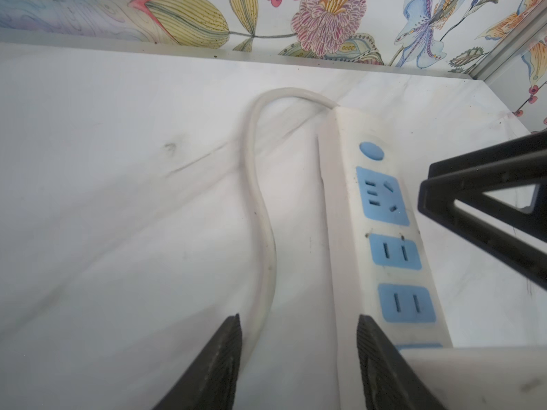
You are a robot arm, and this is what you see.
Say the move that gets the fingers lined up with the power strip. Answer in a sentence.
In the plane perpendicular to the gripper's axis, the tool must move to align with the power strip by 38 mm right and 6 mm up.
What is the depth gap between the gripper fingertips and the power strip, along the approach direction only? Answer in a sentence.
Looking down the gripper's axis, the fingertips are behind the power strip by 16 mm.
